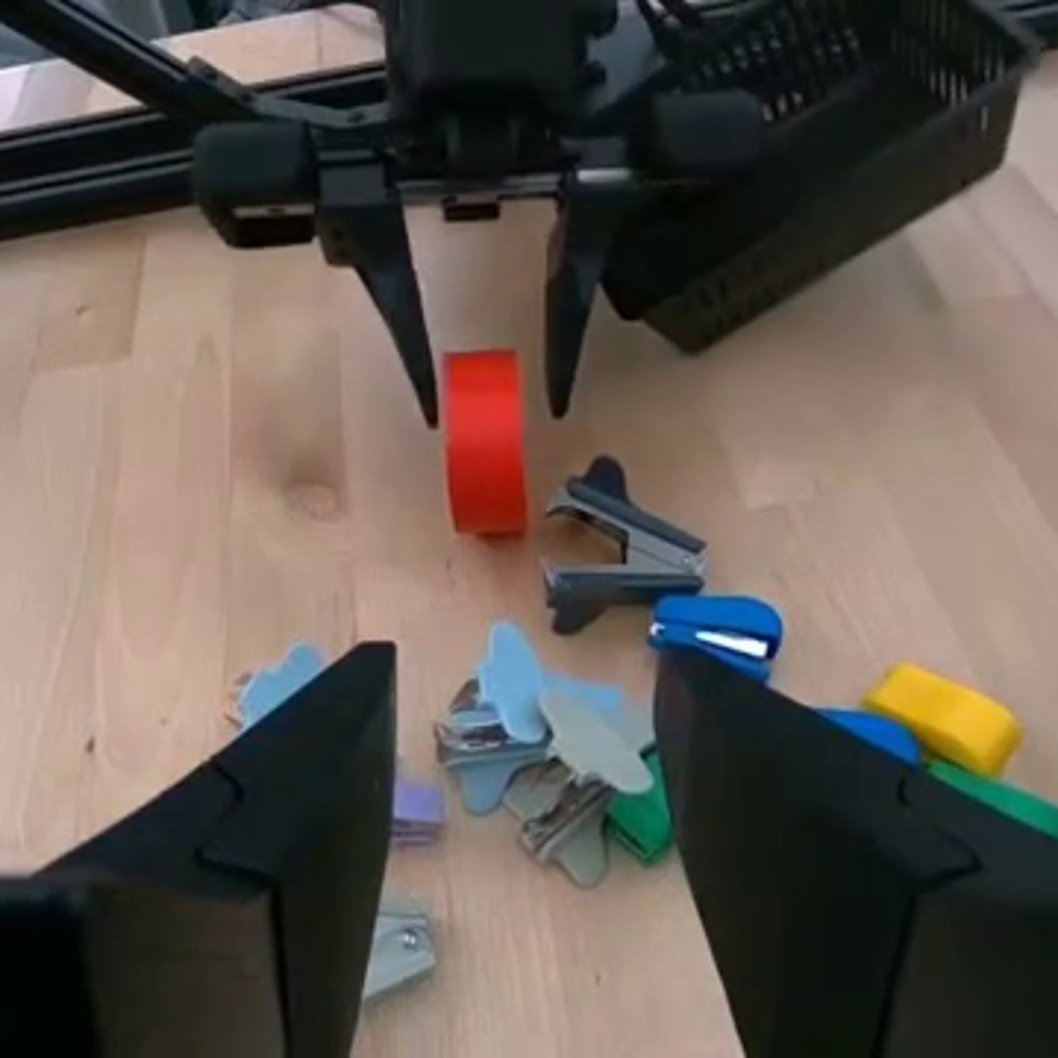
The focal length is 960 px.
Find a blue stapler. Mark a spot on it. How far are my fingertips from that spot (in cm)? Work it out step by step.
Where the fingertips would meet: pixel (542, 691), depth ≈ 10.9 cm
Blue stapler: pixel (730, 627), depth ≈ 29.1 cm
Ahead = object depth − fingertip depth = 29.1 − 10.9 = 18.2 cm
Right of the fingertips ≈ 7.5 cm
Down from the fingertips ≈ 1.1 cm
Straight-line distance = √(ahead² + right² + down²) = √(18.2² + 7.5² + 1.1²) = 19.7 cm
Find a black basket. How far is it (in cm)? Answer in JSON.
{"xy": [880, 77], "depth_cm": 38.6}
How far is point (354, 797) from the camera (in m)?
0.078
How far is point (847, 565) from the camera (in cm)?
31.7
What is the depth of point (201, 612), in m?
0.337
